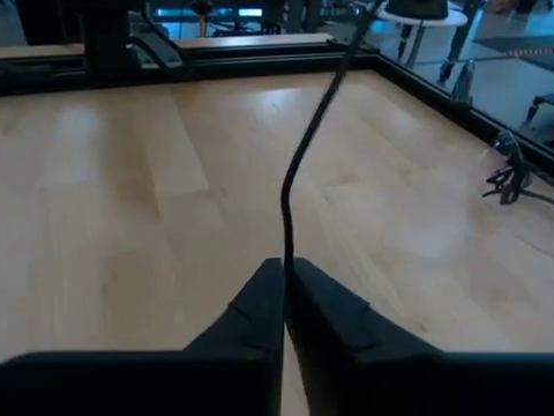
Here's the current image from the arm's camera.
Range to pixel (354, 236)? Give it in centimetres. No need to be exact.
around 28 cm
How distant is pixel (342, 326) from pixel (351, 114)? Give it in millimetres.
around 392 mm
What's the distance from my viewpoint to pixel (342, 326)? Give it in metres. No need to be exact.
around 0.07 m
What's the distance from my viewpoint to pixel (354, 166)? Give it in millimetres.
around 347 mm
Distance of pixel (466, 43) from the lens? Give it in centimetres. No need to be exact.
around 365 cm
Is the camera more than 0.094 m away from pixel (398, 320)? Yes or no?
yes
